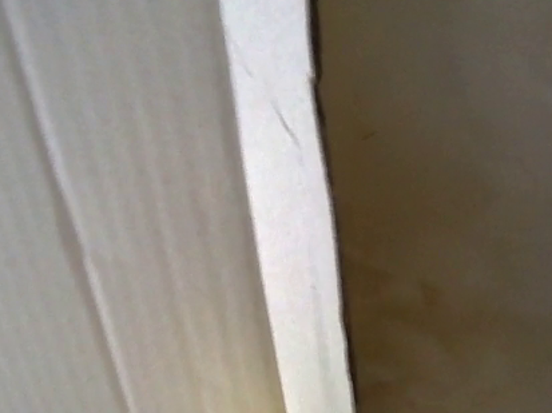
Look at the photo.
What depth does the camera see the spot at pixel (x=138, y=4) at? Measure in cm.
8 cm
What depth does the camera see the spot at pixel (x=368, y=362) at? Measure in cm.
9 cm
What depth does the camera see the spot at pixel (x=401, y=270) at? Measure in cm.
8 cm
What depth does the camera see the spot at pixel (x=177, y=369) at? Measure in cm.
10 cm
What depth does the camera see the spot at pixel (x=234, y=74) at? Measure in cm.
8 cm
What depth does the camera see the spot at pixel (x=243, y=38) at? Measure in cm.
7 cm
